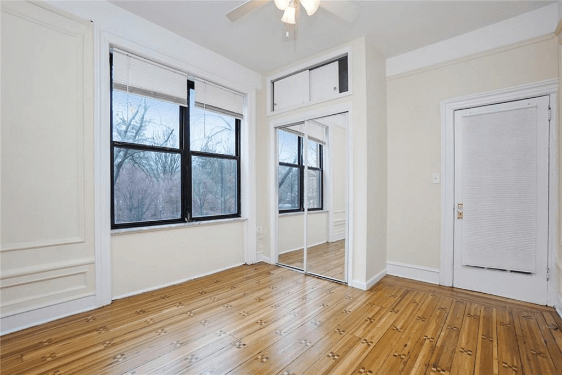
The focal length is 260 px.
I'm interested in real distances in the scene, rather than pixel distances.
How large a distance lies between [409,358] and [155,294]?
8.28 ft

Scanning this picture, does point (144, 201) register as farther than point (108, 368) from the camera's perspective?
Yes

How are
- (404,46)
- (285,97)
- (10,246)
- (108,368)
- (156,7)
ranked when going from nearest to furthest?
(108,368), (10,246), (156,7), (404,46), (285,97)

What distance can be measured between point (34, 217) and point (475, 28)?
187 inches

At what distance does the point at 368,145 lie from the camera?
10.2 ft

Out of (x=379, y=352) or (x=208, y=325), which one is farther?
(x=208, y=325)

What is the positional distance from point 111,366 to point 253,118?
3284mm

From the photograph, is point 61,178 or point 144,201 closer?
point 61,178

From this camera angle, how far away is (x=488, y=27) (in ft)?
9.37

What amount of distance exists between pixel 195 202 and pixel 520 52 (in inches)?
160

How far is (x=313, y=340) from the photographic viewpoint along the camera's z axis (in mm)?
2029

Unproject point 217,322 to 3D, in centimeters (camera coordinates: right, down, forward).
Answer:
(-56, 119, 230)

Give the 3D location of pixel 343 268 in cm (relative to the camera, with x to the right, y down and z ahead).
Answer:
(78, 102, 328)

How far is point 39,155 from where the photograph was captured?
7.34 feet

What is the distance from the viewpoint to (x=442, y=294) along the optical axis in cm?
292

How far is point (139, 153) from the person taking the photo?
300 cm

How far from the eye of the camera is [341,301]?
2729 millimetres

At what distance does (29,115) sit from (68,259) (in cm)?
129

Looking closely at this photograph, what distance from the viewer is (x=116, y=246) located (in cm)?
272

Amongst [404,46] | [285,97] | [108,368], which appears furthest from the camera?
[285,97]

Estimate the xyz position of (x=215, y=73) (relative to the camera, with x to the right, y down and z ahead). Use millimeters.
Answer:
(-894, -1548, 3553)

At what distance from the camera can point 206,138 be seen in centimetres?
361

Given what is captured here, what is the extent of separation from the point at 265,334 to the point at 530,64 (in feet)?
12.1
